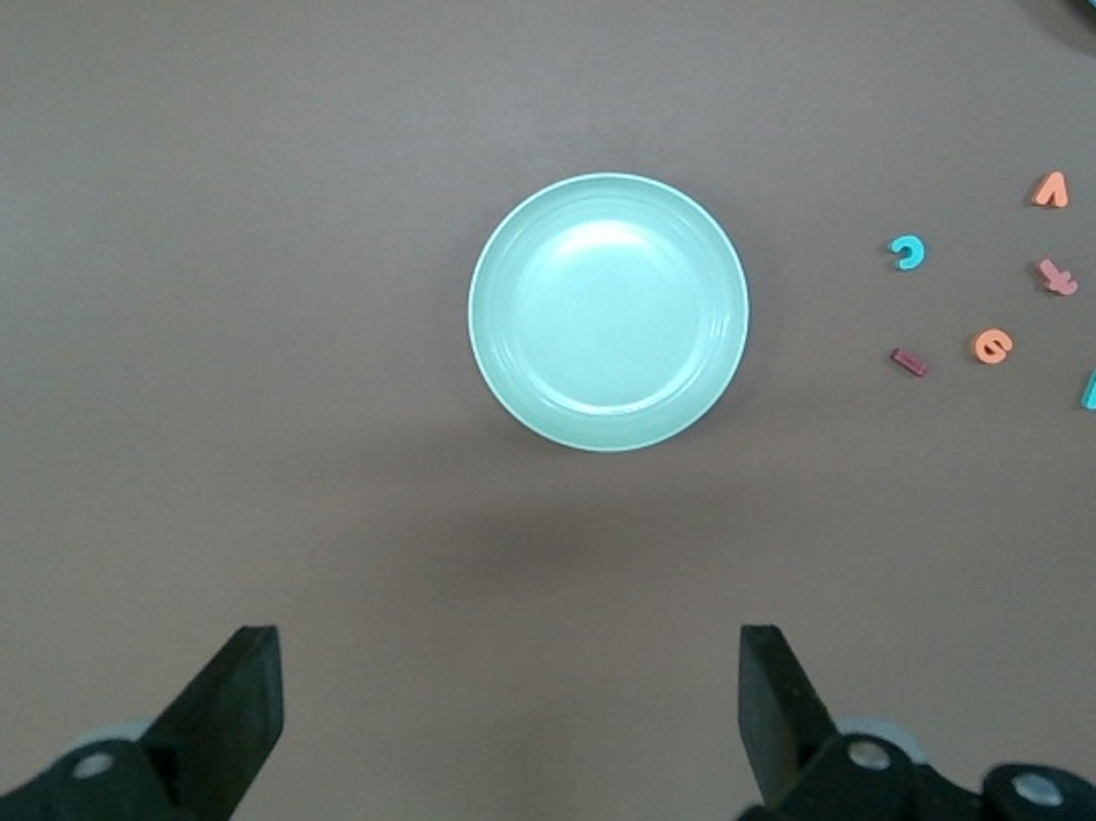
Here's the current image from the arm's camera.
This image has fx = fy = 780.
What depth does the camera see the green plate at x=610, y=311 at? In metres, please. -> 0.566
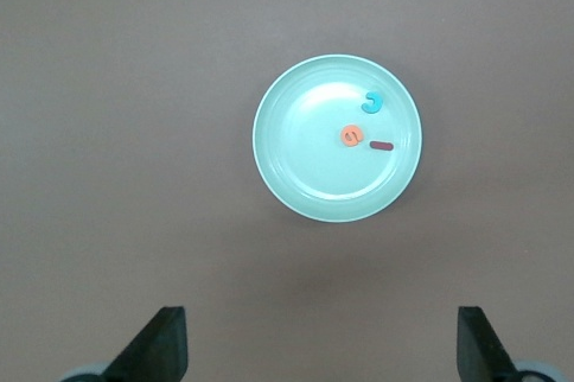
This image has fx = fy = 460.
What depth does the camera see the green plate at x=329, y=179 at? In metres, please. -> 0.558
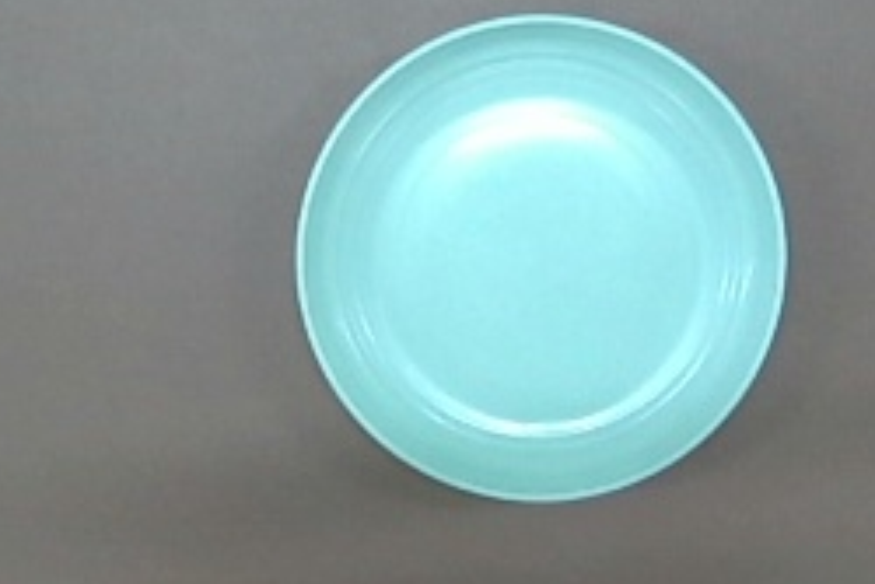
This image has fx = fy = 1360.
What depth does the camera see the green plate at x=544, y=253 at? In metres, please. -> 0.566
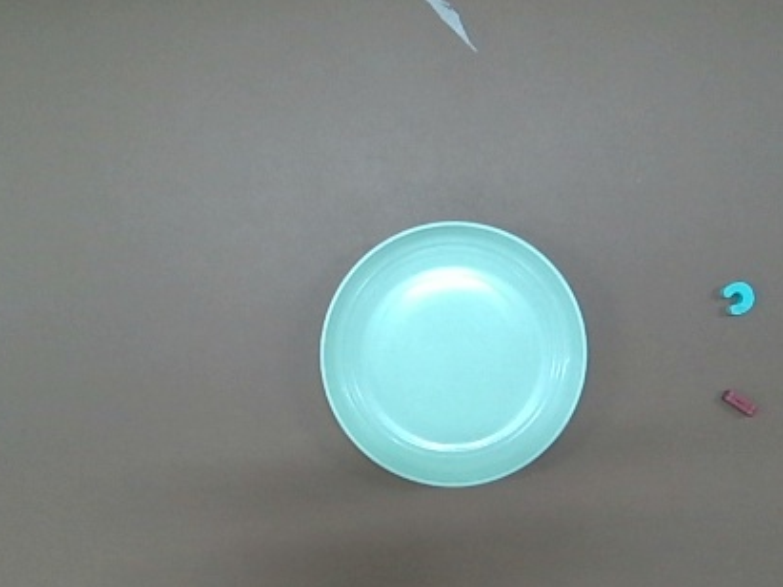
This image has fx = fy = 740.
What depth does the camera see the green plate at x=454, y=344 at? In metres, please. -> 0.565
